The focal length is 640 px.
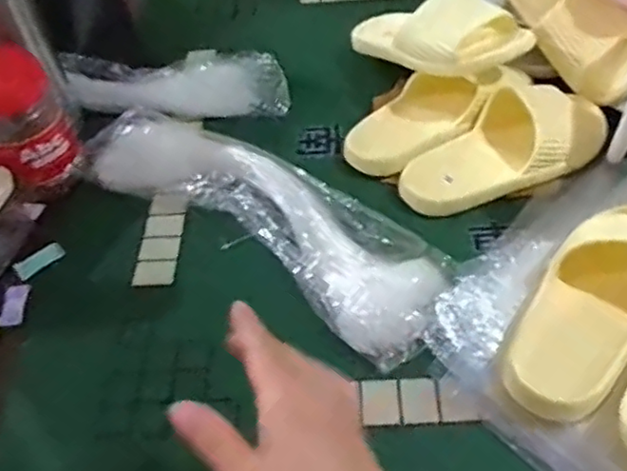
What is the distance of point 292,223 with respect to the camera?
0.606 meters

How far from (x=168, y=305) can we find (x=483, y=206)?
12.72 inches

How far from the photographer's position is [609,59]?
2.272 ft

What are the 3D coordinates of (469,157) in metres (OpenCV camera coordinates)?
(0.166, -0.082, 0.675)

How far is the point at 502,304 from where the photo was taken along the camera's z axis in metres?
0.536

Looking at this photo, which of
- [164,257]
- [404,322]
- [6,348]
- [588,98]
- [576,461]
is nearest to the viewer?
[576,461]

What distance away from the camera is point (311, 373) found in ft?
1.034

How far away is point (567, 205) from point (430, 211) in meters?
0.134

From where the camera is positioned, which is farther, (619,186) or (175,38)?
(175,38)

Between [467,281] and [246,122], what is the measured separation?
34.6cm

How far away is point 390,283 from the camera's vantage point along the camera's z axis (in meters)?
0.542

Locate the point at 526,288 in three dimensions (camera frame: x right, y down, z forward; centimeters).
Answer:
(18.5, 4.6, 54.7)

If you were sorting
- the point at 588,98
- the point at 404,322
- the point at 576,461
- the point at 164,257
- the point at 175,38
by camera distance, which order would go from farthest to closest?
the point at 175,38
the point at 588,98
the point at 164,257
the point at 404,322
the point at 576,461

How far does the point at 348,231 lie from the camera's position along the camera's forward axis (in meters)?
0.598

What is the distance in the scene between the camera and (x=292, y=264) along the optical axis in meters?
0.598

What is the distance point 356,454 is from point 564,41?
0.587 metres

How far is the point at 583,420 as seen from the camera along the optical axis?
0.464 meters

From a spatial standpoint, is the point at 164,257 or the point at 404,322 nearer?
the point at 404,322

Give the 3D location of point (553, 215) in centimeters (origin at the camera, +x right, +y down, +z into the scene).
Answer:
(23.4, -1.9, 61.7)

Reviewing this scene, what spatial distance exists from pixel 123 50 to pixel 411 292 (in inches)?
24.31

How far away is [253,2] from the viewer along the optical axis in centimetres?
98.7

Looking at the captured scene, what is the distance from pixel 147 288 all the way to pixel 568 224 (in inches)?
15.86
